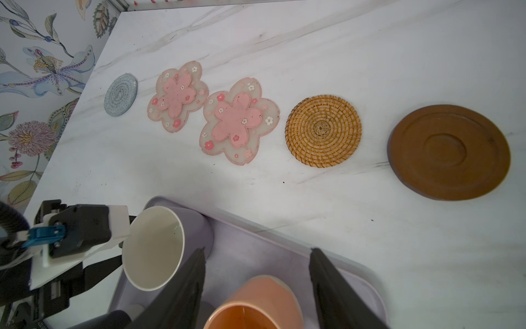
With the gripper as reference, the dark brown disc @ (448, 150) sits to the right.
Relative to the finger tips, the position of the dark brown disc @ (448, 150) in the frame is higher.
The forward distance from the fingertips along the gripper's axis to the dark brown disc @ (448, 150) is 14 cm.
